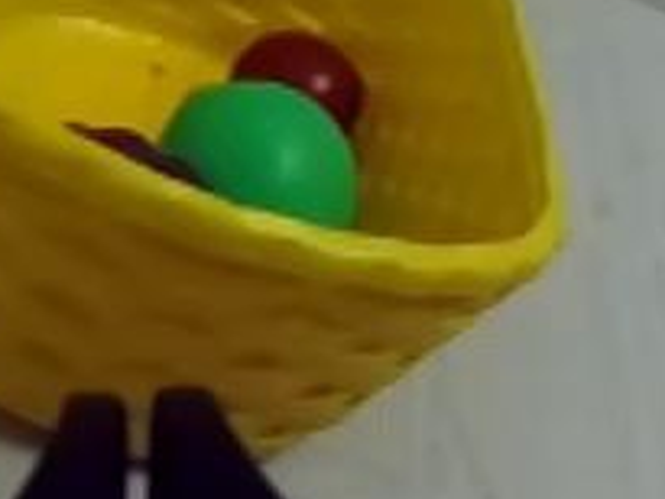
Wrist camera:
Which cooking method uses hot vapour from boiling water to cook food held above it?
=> Steaming
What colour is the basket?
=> Bright yellow
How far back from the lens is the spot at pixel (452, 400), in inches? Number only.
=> 15.3
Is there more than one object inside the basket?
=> Yes, the basket holds more than one object.
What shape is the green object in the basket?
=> The green object is round, like a ball.
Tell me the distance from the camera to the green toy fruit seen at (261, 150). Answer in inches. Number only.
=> 14.4
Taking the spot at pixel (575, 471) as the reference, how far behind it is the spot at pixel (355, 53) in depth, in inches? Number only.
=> 2.6
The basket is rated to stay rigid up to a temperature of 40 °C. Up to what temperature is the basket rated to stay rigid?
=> The basket is rated to stay rigid up to 40 °C.
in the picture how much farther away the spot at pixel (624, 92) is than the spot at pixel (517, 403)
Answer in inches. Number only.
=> 6.4
